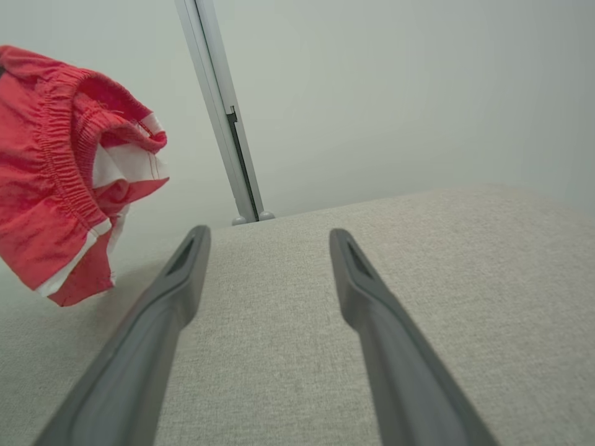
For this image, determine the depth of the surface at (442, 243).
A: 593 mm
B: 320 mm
B: 320 mm
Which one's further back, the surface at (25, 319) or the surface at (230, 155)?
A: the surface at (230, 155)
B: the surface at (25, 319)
A: the surface at (230, 155)
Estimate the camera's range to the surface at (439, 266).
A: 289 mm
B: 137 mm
A: 289 mm
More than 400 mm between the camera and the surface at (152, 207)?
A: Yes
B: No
A: Yes
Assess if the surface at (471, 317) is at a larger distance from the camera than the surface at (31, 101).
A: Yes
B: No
A: Yes
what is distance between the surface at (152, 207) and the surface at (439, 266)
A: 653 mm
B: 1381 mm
A: 653 mm
